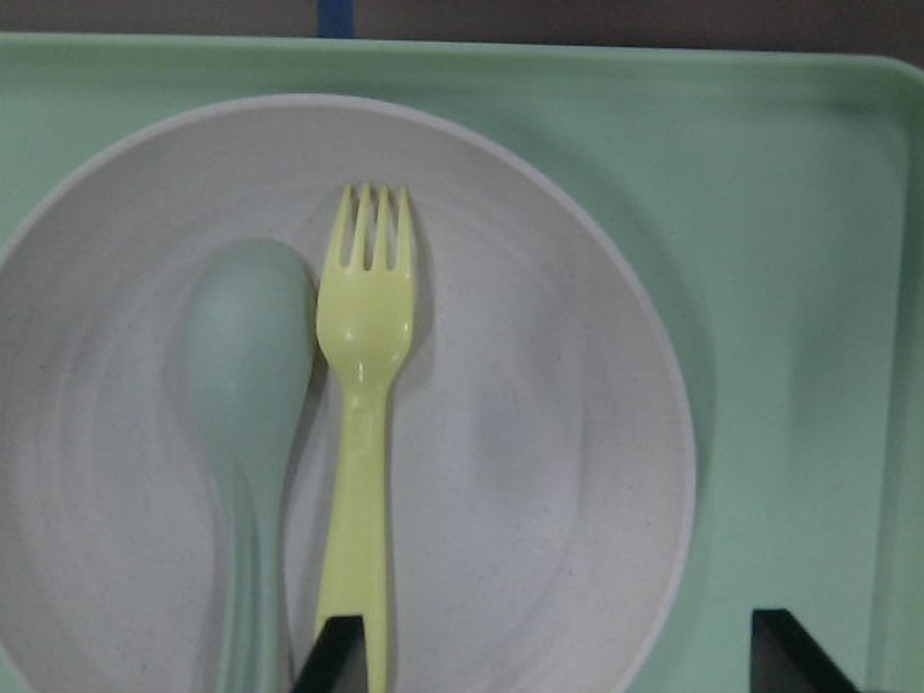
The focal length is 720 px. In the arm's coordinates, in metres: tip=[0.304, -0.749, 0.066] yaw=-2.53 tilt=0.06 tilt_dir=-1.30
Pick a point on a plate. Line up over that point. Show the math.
Plate: pixel (545, 444)
Spot straight below the gripper: (539, 557)
Error right in the picture ≈ 0.002 m
Error up in the picture ≈ 0.035 m
Picture right, in the arm's axes = (cos(yaw), sin(yaw)) = (cos(-2.53), sin(-2.53)) = (-0.819, -0.574)
Picture up, in the arm's axes = (-sin(yaw), cos(yaw)) = (0.574, -0.819)
Move = error right × picture right + error up × picture up = 0.002 × (-0.819, -0.574) + 0.035 × (0.574, -0.819) = (0.018, -0.030) m
Goal = tip + move = (0.304, -0.749) + (0.018, -0.030) = (0.322, -0.779) m
Length of the move = √(0.018² + (-0.030)²) = 0.035 m
Lined up before moving (within 0.02 m)? 0.035 ≥ 0.02, so no
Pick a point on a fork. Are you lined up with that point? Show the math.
Fork: pixel (364, 320)
Spot straight below the gripper: (539, 557)
Error right in the picture ≈ -0.047 m
Error up in the picture ≈ 0.072 m
Picture right, in the arm's axes = (cos(yaw), sin(yaw)) = (cos(-2.53), sin(-2.53)) = (-0.819, -0.574)
Picture up, in the arm's axes = (-sin(yaw), cos(yaw)) = (0.574, -0.819)
Move = error right × picture right + error up × picture up = -0.047 × (-0.819, -0.574) + 0.072 × (0.574, -0.819) = (0.080, -0.032) m
Goal = tip + move = (0.304, -0.749) + (0.080, -0.032) = (0.384, -0.781) m
Length of the move = √(0.080² + (-0.032)²) = 0.086 m
Lined up (within 0.02 m)? 0.086 ≥ 0.02, so no
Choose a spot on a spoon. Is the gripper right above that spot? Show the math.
Spoon: pixel (251, 326)
Spot straight below the gripper: (539, 557)
Error right in the picture ≈ -0.077 m
Error up in the picture ≈ 0.071 m
Picture right, in the arm's axes = (cos(yaw), sin(yaw)) = (cos(-2.53), sin(-2.53)) = (-0.819, -0.574)
Picture up, in the arm's axes = (-sin(yaw), cos(yaw)) = (0.574, -0.819)
Move = error right × picture right + error up × picture up = -0.077 × (-0.819, -0.574) + 0.071 × (0.574, -0.819) = (0.104, -0.014) m
Goal = tip + move = (0.304, -0.749) + (0.104, -0.014) = (0.408, -0.763) m
Length of the move = √(0.104² + (-0.014)²) = 0.105 m
Lined up (within 0.02 m)? 0.105 ≥ 0.02, so no
